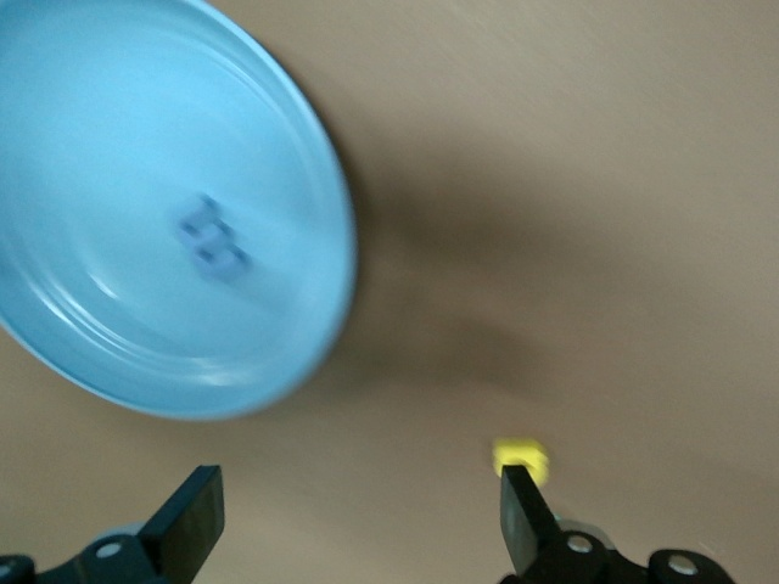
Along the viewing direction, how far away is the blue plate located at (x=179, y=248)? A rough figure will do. ~9 in
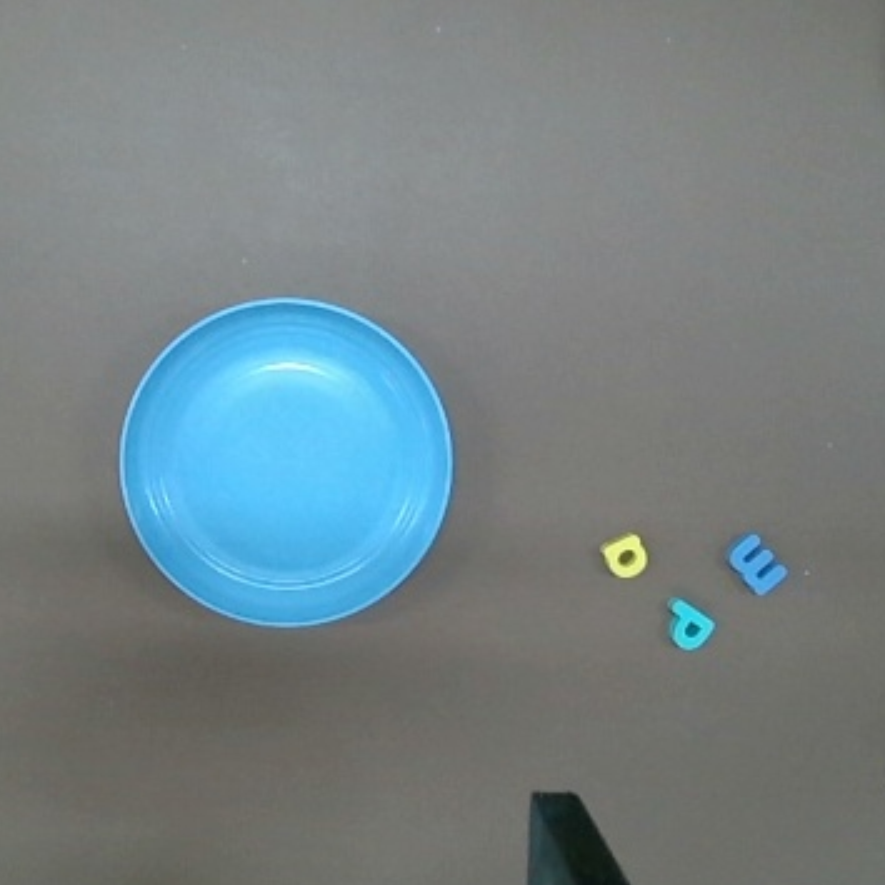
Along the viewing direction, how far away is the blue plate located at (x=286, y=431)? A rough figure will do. ~23 in
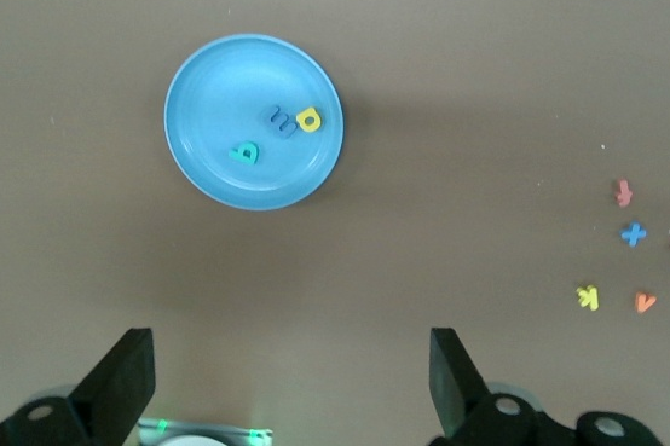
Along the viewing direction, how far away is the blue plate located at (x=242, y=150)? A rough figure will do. ~21 in
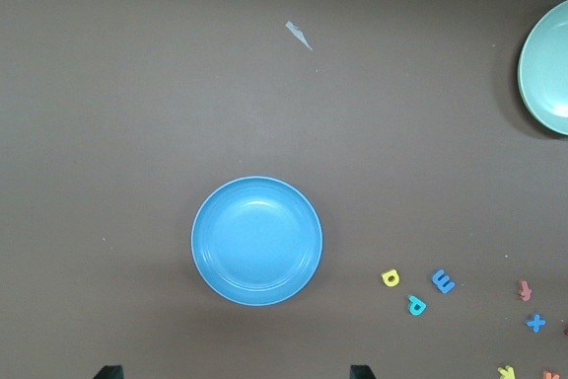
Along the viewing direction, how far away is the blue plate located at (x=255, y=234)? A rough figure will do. ~24 in
